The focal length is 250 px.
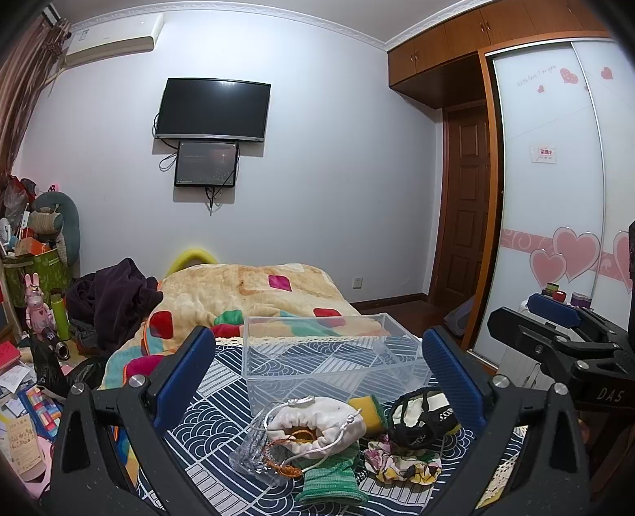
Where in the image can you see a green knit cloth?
(331, 478)

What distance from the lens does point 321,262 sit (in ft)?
6.197

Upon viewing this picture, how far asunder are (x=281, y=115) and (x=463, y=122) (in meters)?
1.663

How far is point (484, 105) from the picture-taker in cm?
152.9

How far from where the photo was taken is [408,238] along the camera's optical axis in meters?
2.209

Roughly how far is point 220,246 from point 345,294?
1.067 m

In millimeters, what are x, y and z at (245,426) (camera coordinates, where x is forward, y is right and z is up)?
(237, -86, -199)

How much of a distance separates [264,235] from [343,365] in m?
1.378

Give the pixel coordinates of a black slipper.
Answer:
(421,415)

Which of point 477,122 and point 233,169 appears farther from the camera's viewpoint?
point 477,122

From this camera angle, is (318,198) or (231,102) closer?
(231,102)

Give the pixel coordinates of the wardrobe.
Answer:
(554,197)

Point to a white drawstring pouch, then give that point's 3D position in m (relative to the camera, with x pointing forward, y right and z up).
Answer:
(314, 422), at (0.185, -0.003, -0.145)

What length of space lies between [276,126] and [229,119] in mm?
334

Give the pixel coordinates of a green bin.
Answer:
(31,271)

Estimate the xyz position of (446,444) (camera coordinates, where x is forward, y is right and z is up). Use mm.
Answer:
(204, 152, -221)

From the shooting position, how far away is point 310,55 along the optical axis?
1467 mm

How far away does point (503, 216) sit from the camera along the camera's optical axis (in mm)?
1084

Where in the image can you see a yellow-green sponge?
(366, 408)

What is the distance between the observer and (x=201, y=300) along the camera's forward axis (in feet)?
2.409

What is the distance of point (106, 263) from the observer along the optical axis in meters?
1.221

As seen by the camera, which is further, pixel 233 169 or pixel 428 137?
pixel 428 137

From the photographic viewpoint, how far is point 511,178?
1.007m
